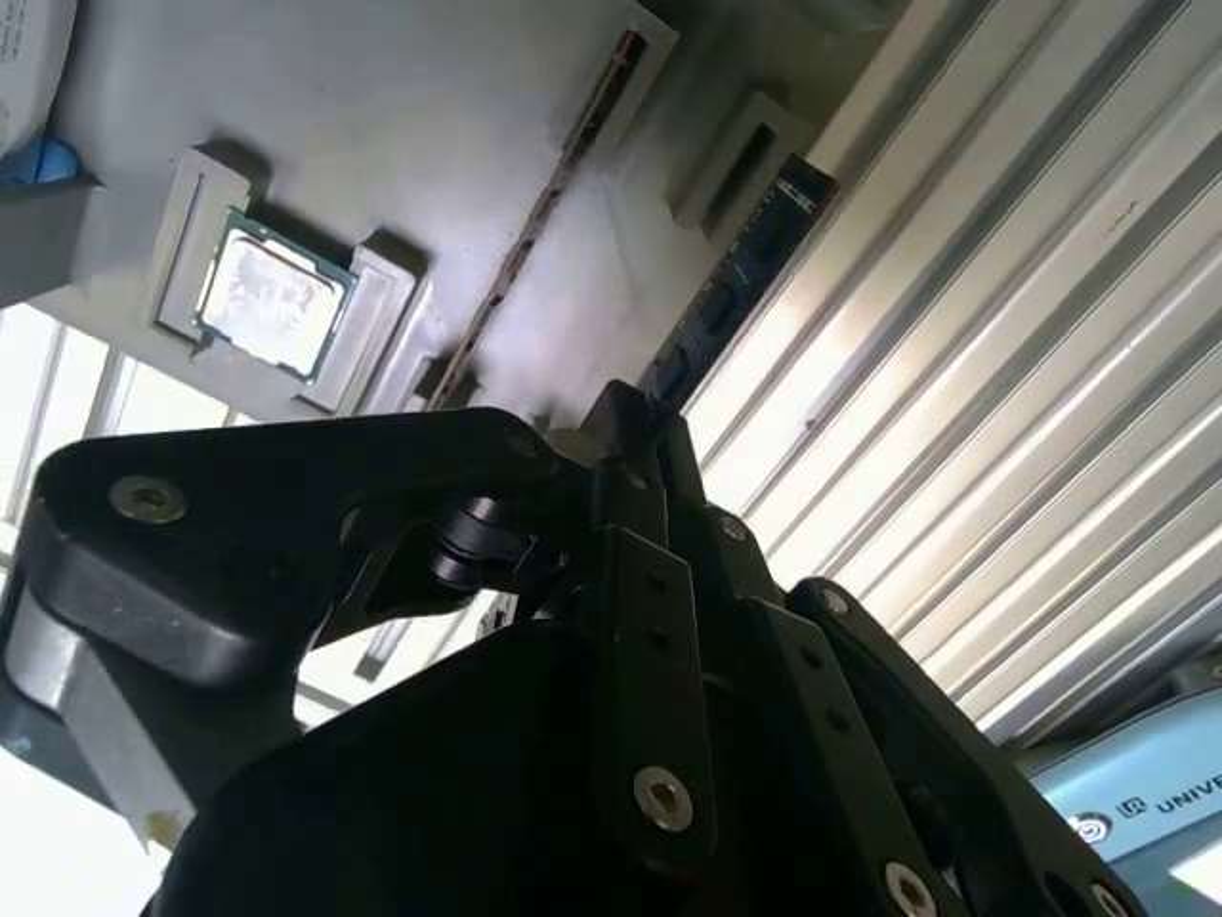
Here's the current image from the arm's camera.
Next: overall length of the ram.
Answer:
2.1 inches
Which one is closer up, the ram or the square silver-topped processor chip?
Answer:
the ram
